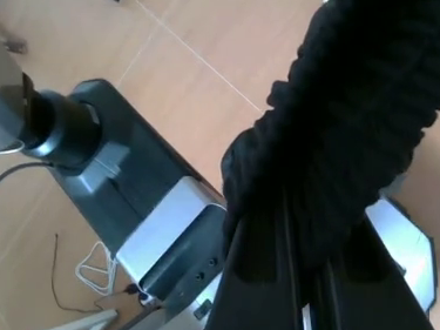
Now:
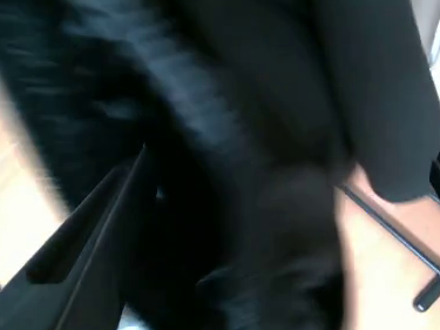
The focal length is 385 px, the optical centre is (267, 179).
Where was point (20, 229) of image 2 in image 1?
hidden
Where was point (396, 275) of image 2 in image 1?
out of view
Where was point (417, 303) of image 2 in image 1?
out of view
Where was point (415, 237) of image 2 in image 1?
out of view
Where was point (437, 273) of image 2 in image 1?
out of view
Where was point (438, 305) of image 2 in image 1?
out of view
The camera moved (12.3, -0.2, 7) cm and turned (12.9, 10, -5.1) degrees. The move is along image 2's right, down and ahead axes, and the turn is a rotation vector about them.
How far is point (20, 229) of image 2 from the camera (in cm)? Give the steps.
In image 1: hidden, so can't triangulate
Depth ≈ 136.9 cm
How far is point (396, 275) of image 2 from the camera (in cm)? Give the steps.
In image 1: out of view, so can't triangulate
Depth ≈ 112.3 cm
